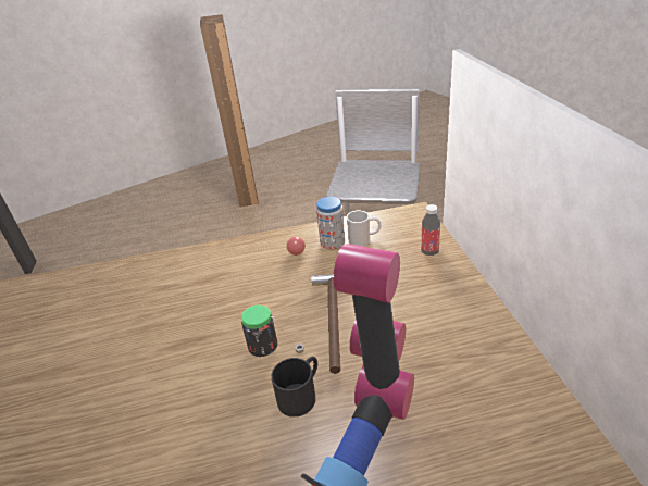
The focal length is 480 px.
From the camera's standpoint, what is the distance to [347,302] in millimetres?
1271

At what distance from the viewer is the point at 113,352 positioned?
1205 millimetres

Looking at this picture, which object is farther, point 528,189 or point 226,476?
point 528,189

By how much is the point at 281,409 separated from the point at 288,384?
2.55 inches

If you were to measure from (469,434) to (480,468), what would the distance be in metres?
0.07

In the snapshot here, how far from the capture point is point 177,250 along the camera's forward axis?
1.54 m

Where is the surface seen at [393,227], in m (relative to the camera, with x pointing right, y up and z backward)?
(0.221, 0.048, -1.536)

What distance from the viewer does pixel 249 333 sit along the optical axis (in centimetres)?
109.9

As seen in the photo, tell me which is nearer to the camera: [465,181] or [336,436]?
[336,436]

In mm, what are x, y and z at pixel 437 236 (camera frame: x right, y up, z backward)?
(324, 18, -1368)

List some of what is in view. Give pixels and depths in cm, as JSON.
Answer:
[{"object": "jar", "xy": [259, 331], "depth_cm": 109.3}, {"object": "bottle", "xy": [431, 232], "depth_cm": 135.4}, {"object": "mug", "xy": [360, 228], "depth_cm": 143.0}]

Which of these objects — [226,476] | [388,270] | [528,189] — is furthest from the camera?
[528,189]

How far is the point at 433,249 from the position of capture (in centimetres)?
138.9

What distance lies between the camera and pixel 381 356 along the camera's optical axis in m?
0.80

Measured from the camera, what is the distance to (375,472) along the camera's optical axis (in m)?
0.89

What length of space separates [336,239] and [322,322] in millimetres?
308

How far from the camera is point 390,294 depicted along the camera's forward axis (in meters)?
0.76

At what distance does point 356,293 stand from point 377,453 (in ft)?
1.19
